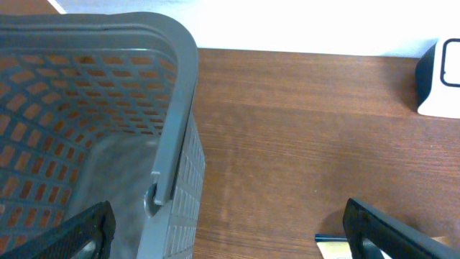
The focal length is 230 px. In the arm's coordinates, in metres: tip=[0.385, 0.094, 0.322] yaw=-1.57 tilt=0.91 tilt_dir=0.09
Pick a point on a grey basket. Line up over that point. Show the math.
Grey basket: at (99, 70)
Where the gripper would land: (252, 234)
Gap right in the picture ≈ -0.205 m
Gap up in the picture ≈ 0.207 m
Picture right, in the arm's axes = (cos(yaw), sin(yaw)) = (cos(-1.57), sin(-1.57)) = (0.001, -1.000)
Picture up, in the arm's axes = (-sin(yaw), cos(yaw)) = (1.000, 0.001)
Move = gap right × picture right + gap up × picture up = -0.205 × (0.001, -1.000) + 0.207 × (1.000, 0.001) = (0.207, 0.205) m
Target = tip + move = (0.385, 0.094) + (0.207, 0.205) = (0.592, 0.299) m
Length of the move = √(0.207² + 0.205²) = 0.291 m
Lined up to begin with (within 0.02 m)? 0.291 ≥ 0.02, so no
